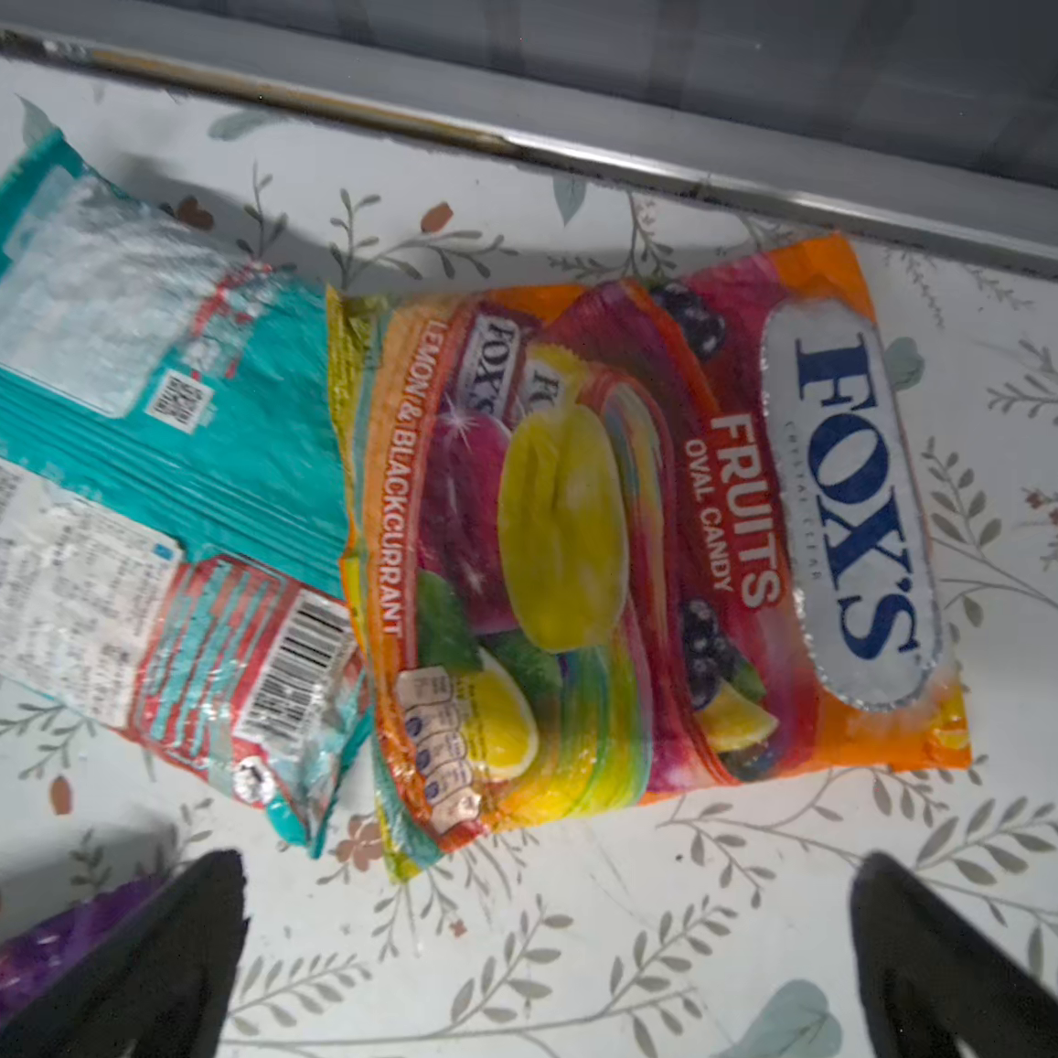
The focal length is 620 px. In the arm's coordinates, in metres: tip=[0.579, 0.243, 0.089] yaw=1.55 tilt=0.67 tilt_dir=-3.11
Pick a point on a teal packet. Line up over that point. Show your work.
Teal packet: pixel (81, 455)
Going straight down, the gripper lands at: (548, 809)
Offset right in the image ≈ -0.114 m
Offset up in the image ≈ 0.079 m
Image right, in the arm's axes = (cos(yaw), sin(yaw)) = (cos(1.55), sin(1.55)) = (0.021, 1.000)
Image up, in the arm's axes = (-sin(yaw), cos(yaw)) = (-1.000, 0.021)
Move = offset right × image right + offset up × image up = -0.114 × (0.021, 1.000) + 0.079 × (-1.000, 0.021) = (-0.081, -0.112) m
Goal = tip + move = (0.579, 0.243) + (-0.081, -0.112) = (0.498, 0.131) m
Distance to move = √((-0.081)² + (-0.112)²) = 0.138 m
Already lined up (within 0.02 m)? 0.138 ≥ 0.02, so no
